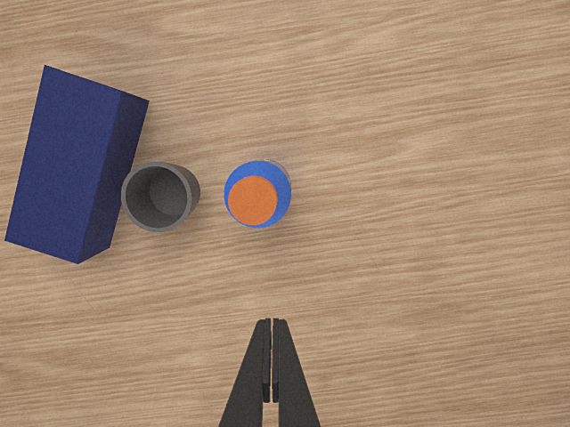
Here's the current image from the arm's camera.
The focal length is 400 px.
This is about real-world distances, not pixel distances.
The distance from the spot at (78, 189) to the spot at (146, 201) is 0.060 m.
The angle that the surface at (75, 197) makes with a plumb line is 90°.
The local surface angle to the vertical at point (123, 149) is 0°.
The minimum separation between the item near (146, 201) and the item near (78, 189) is 0.014 m.
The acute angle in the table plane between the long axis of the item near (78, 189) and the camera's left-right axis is 72°.
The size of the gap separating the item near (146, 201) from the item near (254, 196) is 0.032 m.
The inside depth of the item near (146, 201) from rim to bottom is 0.045 m.
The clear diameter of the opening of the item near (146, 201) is 0.050 m.
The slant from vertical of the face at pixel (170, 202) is 90°.
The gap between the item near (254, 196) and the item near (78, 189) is 0.096 m.
